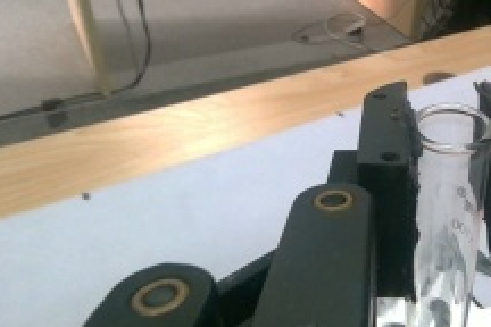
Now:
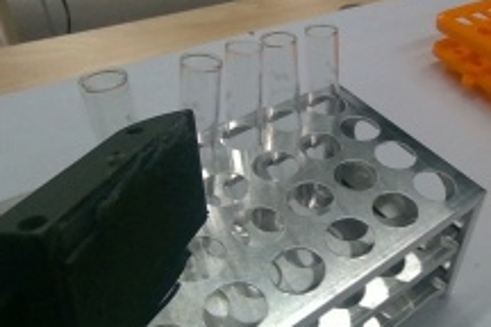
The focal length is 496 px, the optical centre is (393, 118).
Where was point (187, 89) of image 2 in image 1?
hidden
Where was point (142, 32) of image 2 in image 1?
[233, 105]
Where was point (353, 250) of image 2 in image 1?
out of view
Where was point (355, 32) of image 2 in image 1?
hidden
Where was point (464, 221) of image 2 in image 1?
out of view
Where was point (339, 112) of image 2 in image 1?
hidden
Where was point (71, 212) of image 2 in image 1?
on the gripper
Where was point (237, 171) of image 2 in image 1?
out of view
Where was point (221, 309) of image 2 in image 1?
out of view
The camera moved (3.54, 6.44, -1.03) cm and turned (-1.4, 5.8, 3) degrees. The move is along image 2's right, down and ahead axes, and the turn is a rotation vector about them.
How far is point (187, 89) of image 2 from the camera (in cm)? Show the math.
In image 1: hidden, so can't triangulate
Depth ≈ 18.2 cm
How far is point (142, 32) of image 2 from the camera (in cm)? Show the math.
In image 1: (233, 105)
Lens distortion: small
Corrected for the turn = (233, 105) rotated by (1.4, -5.8, -3) degrees = (175, 102)
Shift in y = 102 - 32 = 70 px
Pixels from centre = 102 - 118 = -16 px
Depth = (focal length · move down - pixels from centre · move ahead) / shift = (496 · 6.44 - (-16) · (-1.03)) / 70 = (3194.24 - 16.48) / 70 = 3177.76 / 70 = 45.4 cm
